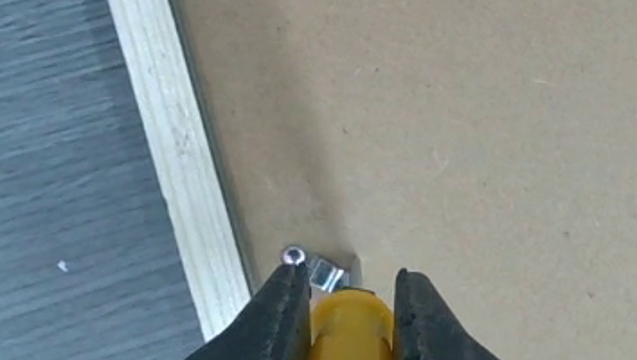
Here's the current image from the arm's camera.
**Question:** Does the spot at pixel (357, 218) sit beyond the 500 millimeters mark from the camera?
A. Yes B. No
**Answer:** B.

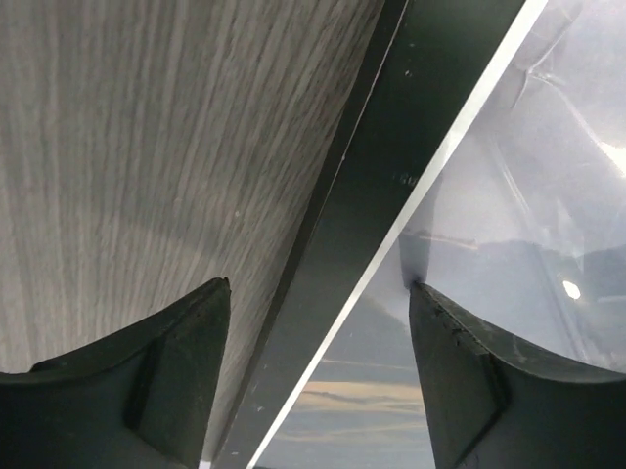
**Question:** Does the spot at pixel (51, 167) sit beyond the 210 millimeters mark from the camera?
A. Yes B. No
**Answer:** B.

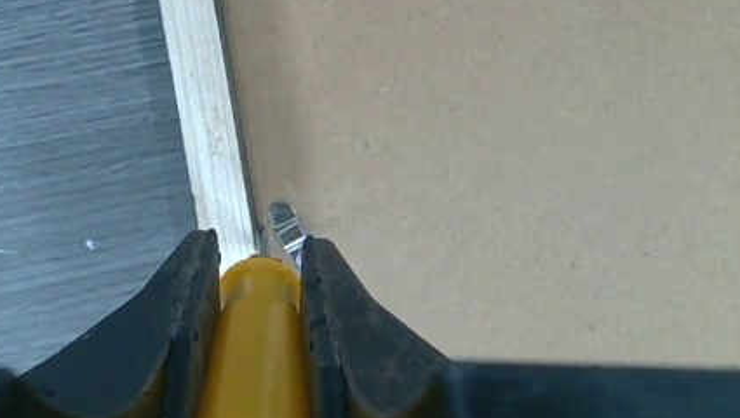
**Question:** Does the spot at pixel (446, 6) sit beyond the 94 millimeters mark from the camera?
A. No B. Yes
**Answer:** B.

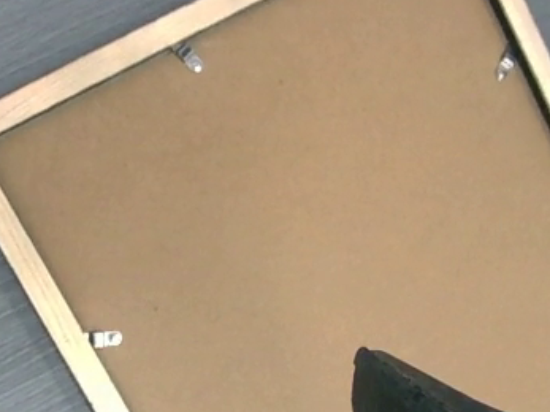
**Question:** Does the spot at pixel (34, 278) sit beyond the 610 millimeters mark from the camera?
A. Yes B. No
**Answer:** B.

